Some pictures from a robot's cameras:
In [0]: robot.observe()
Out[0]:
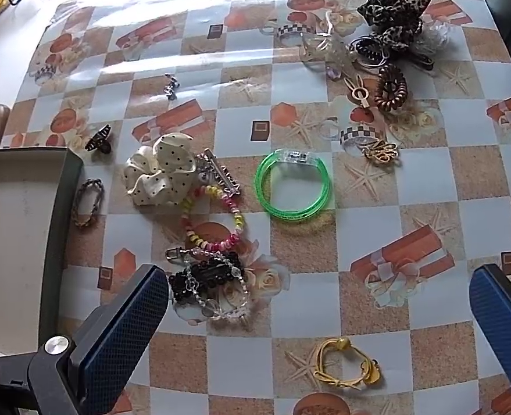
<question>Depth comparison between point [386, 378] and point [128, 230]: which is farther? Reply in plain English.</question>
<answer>It would be point [128, 230].</answer>
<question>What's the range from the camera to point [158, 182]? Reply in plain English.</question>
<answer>That's 364 millimeters.</answer>
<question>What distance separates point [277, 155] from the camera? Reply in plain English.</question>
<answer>Maybe 378 millimeters.</answer>
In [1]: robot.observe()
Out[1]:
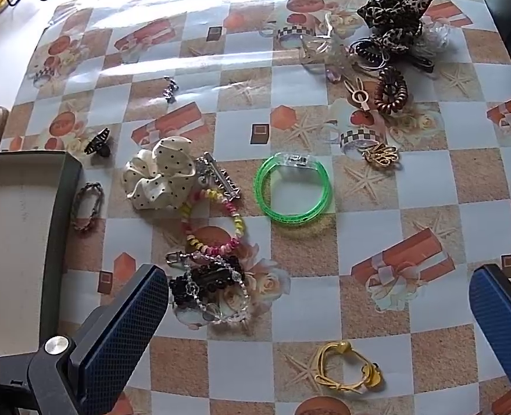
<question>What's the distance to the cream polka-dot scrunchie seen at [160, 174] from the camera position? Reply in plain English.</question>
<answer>Looks like 369 millimeters.</answer>
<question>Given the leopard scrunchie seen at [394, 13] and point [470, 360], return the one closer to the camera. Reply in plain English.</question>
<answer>The closer one is point [470, 360].</answer>
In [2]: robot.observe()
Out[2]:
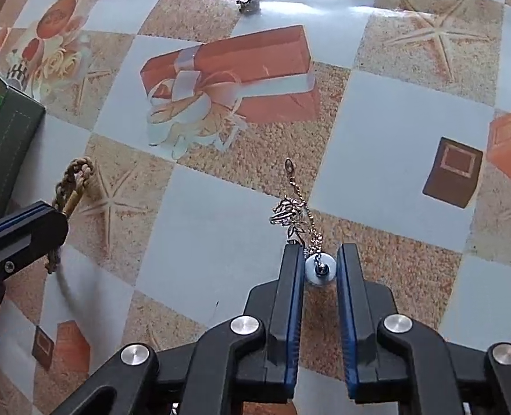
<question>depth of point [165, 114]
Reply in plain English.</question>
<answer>Roughly 175 millimeters.</answer>
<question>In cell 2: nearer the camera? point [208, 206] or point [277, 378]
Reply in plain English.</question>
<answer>Going with point [277, 378].</answer>
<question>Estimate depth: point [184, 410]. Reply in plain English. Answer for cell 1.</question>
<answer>Roughly 326 millimeters from the viewpoint.</answer>
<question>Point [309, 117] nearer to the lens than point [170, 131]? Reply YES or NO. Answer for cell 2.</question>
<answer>YES.</answer>
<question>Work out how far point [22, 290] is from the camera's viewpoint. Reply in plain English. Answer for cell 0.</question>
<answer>Roughly 399 millimeters from the viewpoint.</answer>
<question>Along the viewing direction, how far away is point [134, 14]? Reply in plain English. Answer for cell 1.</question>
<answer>Estimated at 499 millimeters.</answer>
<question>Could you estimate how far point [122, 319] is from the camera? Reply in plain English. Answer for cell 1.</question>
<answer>Approximately 95 millimeters.</answer>
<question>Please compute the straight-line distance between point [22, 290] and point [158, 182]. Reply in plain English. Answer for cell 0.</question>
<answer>Approximately 260 millimeters.</answer>
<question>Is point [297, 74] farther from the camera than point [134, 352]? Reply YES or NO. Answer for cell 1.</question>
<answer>YES.</answer>
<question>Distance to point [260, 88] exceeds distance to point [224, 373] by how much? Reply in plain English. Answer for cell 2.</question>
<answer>Roughly 91 millimeters.</answer>
